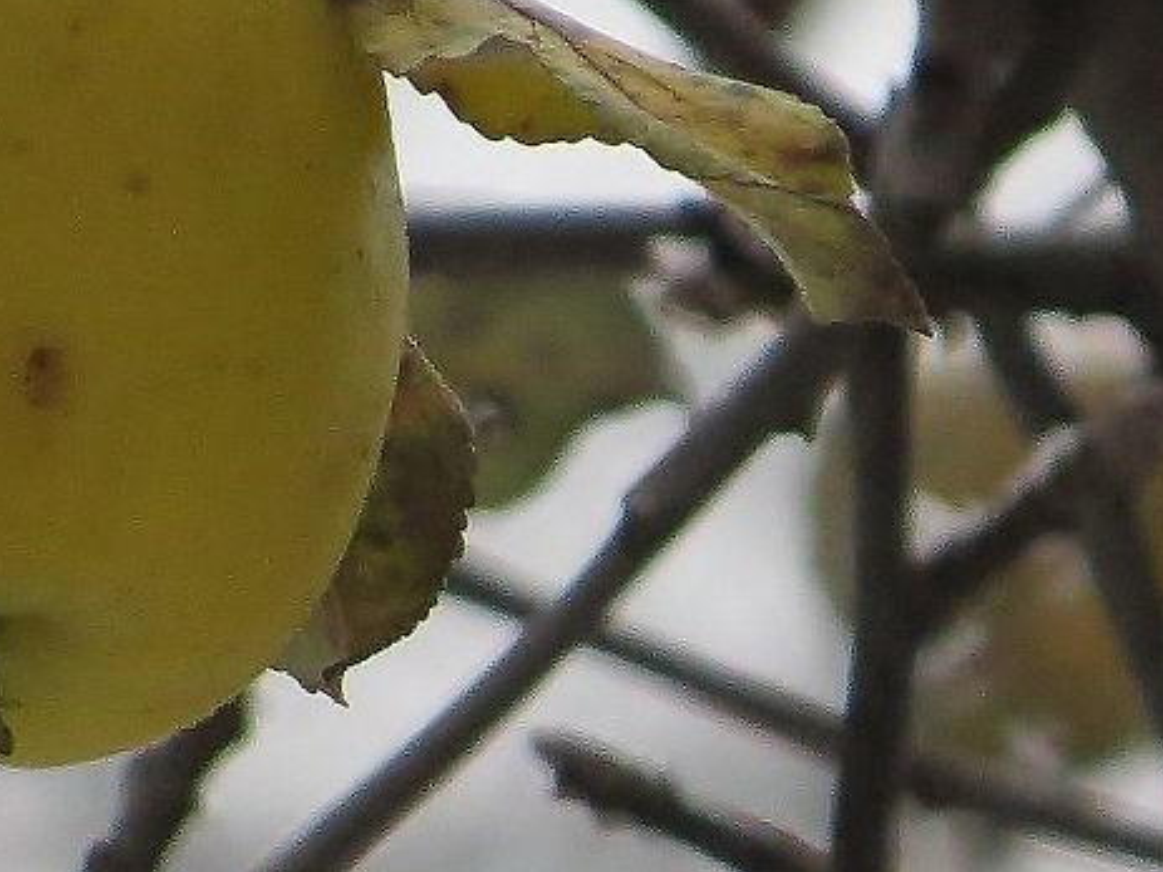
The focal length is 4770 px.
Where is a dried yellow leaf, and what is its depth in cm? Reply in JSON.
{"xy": [614, 106], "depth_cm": 29.5}
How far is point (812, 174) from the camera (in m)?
0.299
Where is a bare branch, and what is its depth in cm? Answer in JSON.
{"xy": [491, 684], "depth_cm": 42.2}
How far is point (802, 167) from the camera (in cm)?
30.0
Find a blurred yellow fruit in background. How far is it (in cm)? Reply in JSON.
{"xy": [1046, 591], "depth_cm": 64.0}
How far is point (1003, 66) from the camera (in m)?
0.454
